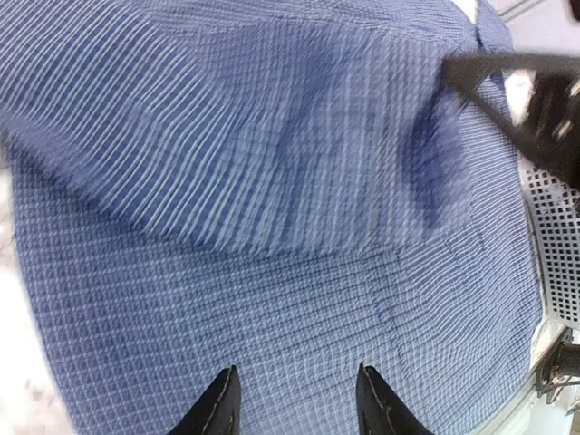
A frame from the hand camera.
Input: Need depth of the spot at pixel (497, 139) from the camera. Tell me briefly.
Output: Looks like 35.8 cm.
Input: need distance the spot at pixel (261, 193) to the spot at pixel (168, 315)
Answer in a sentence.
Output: I'd say 9.9 cm.
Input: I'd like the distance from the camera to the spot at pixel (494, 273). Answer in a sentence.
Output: I'd estimate 31.2 cm.
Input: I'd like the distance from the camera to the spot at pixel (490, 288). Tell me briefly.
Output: 30.5 cm from the camera.
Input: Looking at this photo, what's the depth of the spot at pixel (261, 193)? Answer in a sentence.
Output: That's 19.8 cm.
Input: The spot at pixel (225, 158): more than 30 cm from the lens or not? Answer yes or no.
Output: no
